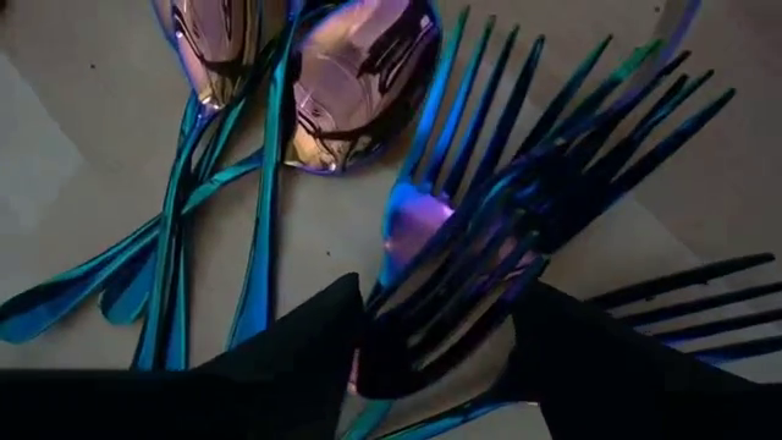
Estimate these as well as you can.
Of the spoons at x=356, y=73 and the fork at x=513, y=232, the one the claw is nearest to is the fork.
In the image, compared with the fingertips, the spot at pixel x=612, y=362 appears lower.
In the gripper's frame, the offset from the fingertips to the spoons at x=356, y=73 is 2.1 cm left, 5.5 cm up and 2.3 cm forward.
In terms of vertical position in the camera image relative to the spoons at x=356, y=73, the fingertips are further down.
